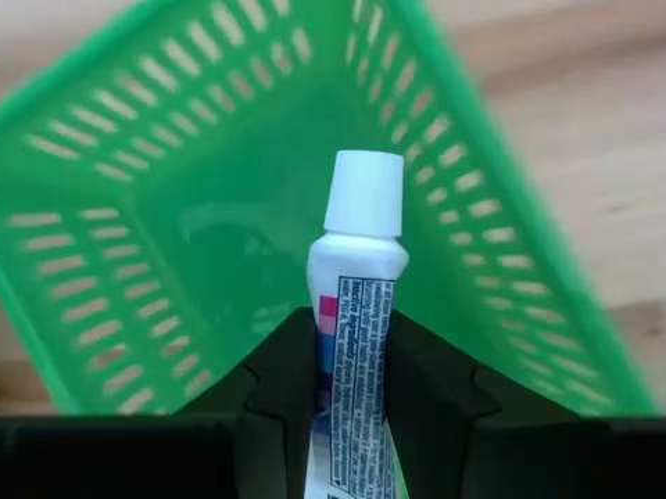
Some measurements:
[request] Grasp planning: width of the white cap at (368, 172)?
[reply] 1.5 centimetres
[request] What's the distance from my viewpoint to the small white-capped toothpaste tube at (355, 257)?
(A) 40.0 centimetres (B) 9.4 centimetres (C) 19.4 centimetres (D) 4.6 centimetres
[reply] (B)
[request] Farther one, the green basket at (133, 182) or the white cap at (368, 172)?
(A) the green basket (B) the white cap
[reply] (A)
